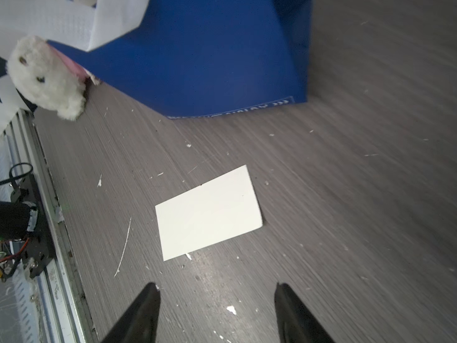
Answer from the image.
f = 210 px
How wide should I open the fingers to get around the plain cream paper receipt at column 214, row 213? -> I'd estimate 6.9 cm.
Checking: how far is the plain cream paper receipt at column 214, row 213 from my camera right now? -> About 25.2 cm.
